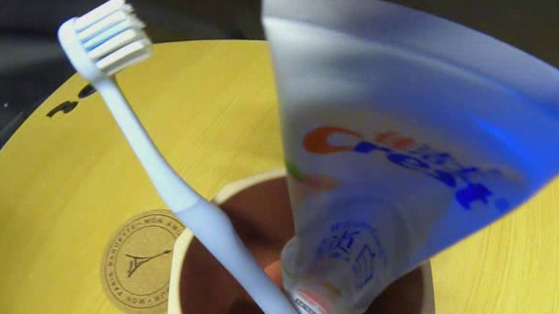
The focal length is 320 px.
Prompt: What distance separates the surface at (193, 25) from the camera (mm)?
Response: Roughly 408 millimeters.

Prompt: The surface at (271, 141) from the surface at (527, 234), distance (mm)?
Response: Somewhere around 227 millimeters.

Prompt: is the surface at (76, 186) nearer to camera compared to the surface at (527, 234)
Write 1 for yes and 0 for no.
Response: 0

